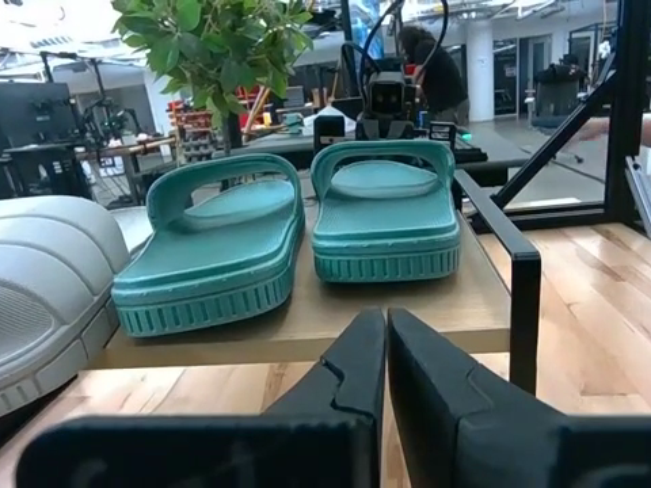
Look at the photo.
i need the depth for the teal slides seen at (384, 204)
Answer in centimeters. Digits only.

29.1

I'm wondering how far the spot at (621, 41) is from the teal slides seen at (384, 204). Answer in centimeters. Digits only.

57.0

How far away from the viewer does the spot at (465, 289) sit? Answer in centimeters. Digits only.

22.9

